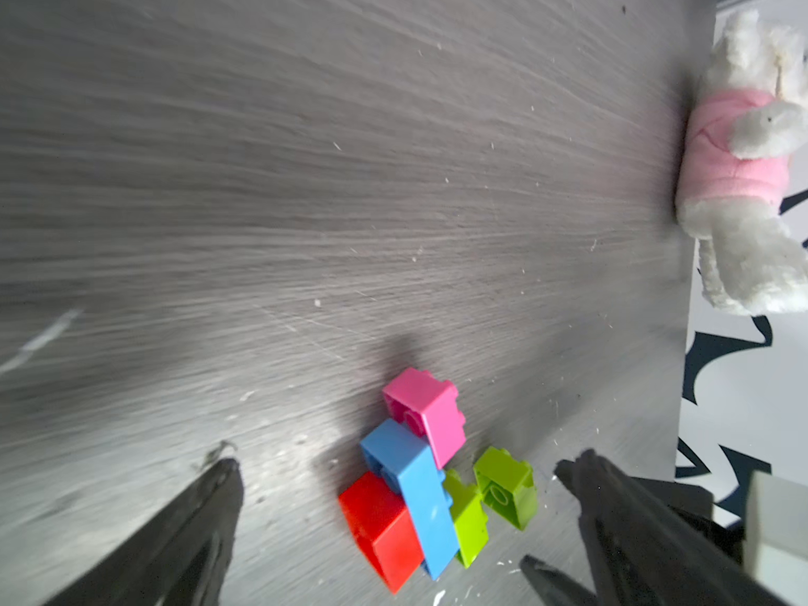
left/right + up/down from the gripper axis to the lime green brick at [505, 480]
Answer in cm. 6.1 cm right and 10.3 cm down
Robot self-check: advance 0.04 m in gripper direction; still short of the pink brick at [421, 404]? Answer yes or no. Yes
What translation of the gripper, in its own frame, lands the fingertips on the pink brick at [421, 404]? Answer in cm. 0.9 cm right, 2.8 cm down and 5.5 cm forward
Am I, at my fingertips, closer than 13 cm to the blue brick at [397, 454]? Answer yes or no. Yes
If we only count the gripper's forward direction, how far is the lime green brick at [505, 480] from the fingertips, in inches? 2.9 in
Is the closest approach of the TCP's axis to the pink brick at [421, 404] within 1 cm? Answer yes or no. No
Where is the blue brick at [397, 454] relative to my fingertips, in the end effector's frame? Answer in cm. 0.2 cm left, 4.5 cm down and 4.4 cm forward
